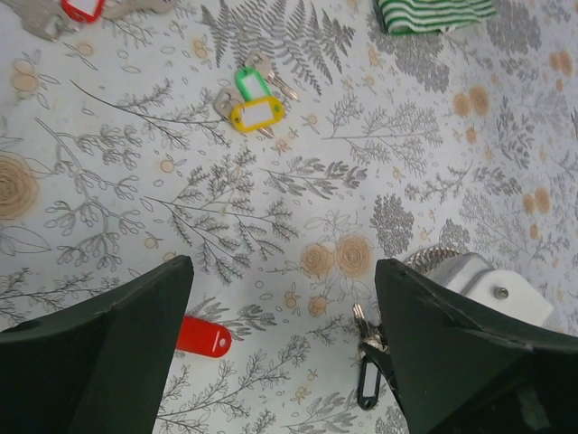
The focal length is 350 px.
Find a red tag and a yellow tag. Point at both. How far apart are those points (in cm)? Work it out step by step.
Red tag: at (203, 338), depth ≈ 24.1 cm
Yellow tag: at (254, 115), depth ≈ 27.6 cm
Gap in the image plane ≈ 16.7 cm
Depth gap = 27.6 - 24.1 = 3.5 cm
Straight-line distance = √(gap in the image plane² + depth gap²) = √(16.7² + 3.5²) = 17.1 cm
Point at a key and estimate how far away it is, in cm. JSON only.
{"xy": [257, 61], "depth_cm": 28.9}
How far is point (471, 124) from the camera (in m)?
0.43
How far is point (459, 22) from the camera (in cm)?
41.2
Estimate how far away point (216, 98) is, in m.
0.27
